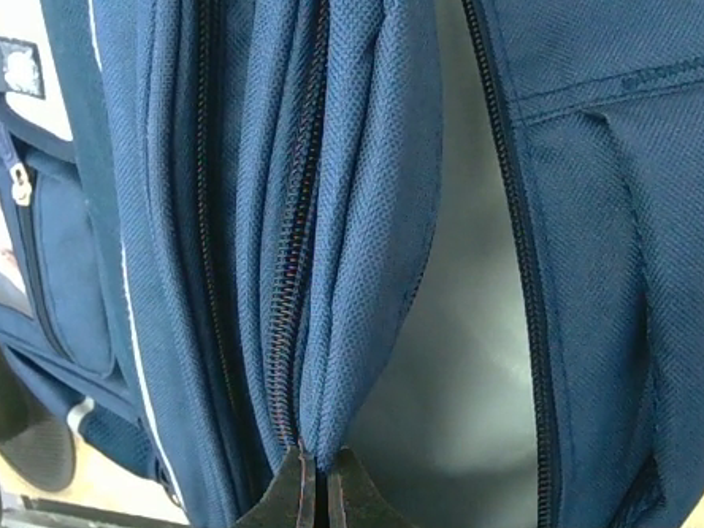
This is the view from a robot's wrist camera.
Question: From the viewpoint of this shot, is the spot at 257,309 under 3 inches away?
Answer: No.

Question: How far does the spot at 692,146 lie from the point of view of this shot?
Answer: 6.4 inches.

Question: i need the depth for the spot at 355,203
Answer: 4.7 inches.

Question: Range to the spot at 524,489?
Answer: 6.9 inches.

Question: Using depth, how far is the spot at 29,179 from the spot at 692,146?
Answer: 10.1 inches.

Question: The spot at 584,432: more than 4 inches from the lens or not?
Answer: Yes.

